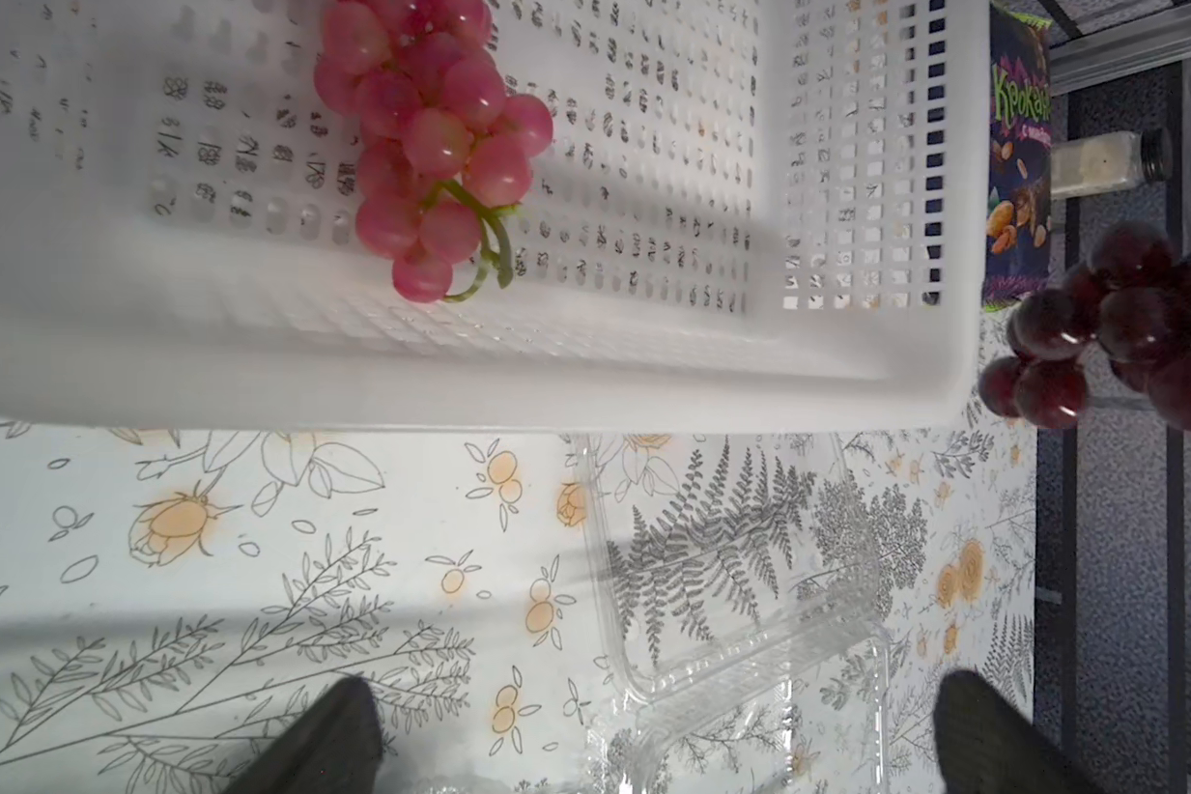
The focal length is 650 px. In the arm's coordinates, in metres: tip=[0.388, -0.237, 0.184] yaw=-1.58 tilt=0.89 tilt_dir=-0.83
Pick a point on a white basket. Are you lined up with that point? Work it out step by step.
White basket: at (36, 160)
Spot straight below the gripper: (317, 532)
Error right in the image ~ -0.074 m
Error up in the image ~ 0.099 m
Image right, in the arm's axes = (cos(yaw), sin(yaw)) = (cos(-1.58), sin(-1.58)) = (-0.009, -1.000)
Image up, in the arm's axes = (-sin(yaw), cos(yaw)) = (1.000, -0.009)
Move = error right * image right + error up * image up = -0.074 * (-0.009, -1.000) + 0.099 * (1.000, -0.009) = (0.100, 0.073) m
Target = tip + move = (0.388, -0.237) + (0.100, 0.073) = (0.488, -0.164) m
Length of the move = sqrt(0.100**2 + 0.073**2) = 0.124 m
Lined up (within 0.02 m)? 0.124 >= 0.02, so no
